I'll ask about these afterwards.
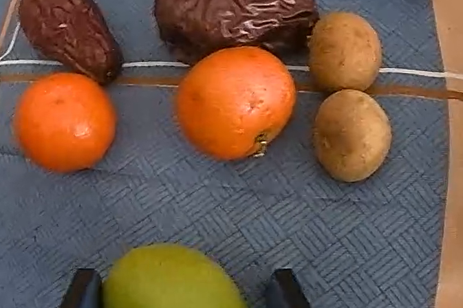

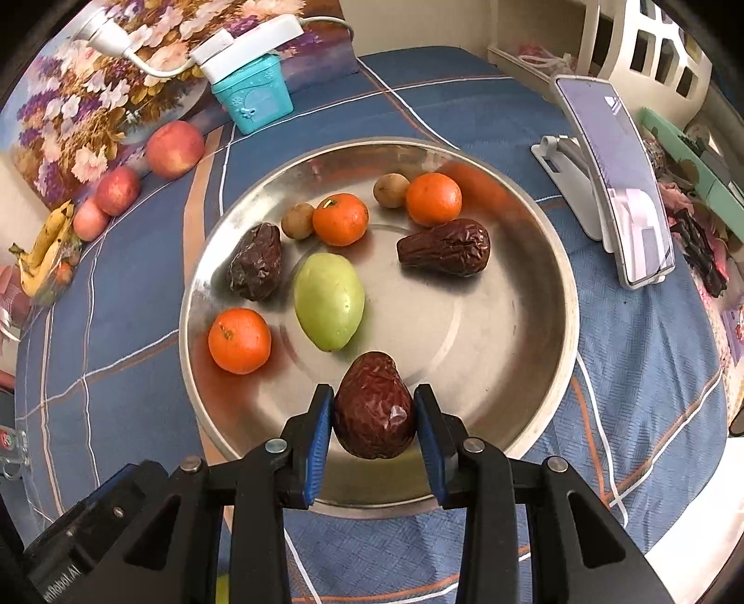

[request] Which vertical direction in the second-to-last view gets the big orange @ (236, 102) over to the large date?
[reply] up
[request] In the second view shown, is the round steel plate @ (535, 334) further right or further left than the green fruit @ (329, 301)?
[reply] right
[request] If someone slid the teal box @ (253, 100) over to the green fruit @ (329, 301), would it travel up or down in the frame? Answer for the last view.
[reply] down
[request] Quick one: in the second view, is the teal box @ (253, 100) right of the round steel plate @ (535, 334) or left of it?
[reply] left
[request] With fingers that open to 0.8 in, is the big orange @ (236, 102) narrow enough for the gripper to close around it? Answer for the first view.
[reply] nope
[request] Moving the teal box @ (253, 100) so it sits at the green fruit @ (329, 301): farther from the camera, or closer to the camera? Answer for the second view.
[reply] closer
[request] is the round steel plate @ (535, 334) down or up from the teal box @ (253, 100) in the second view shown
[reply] down
